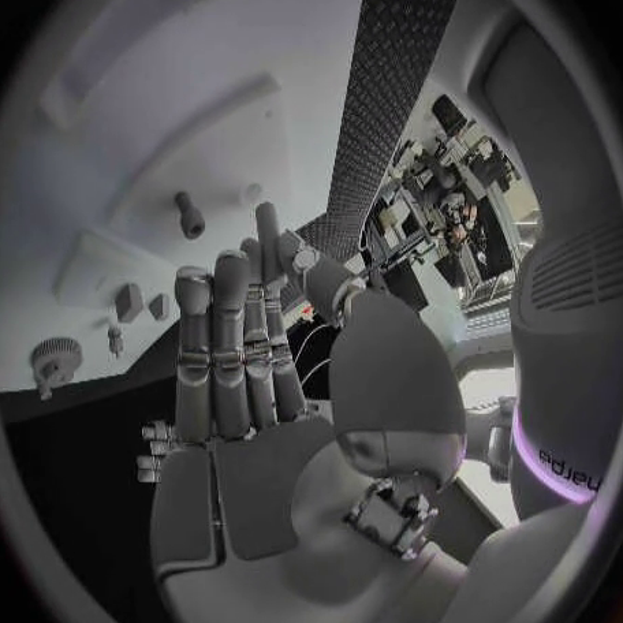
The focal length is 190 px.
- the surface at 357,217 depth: 32.7 cm.
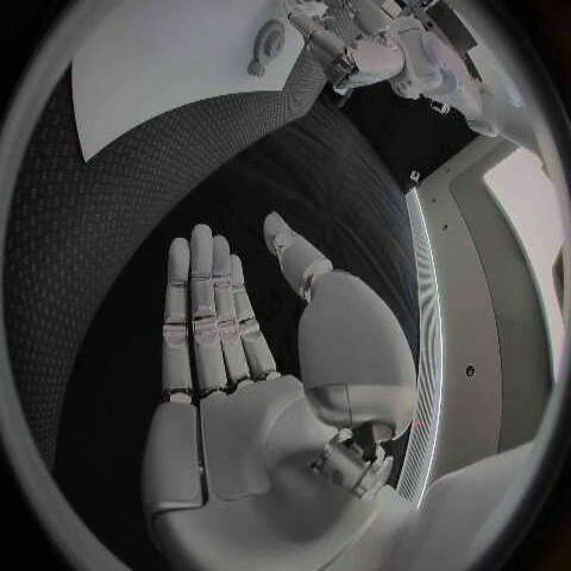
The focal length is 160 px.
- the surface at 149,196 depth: 14.3 cm.
